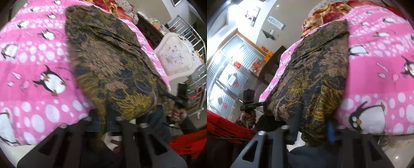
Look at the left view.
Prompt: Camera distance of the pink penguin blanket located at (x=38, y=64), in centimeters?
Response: 10.5 cm, roughly.

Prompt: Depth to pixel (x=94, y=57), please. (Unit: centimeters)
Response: Maybe 18.0 cm.

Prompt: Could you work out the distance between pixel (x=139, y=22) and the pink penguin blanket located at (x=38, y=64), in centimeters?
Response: Just about 174.1 cm.

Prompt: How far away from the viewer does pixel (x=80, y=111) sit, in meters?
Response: Looks like 0.113 m.

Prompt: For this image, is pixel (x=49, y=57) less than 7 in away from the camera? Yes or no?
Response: yes

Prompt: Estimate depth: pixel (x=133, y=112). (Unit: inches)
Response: Maybe 5.6 in.

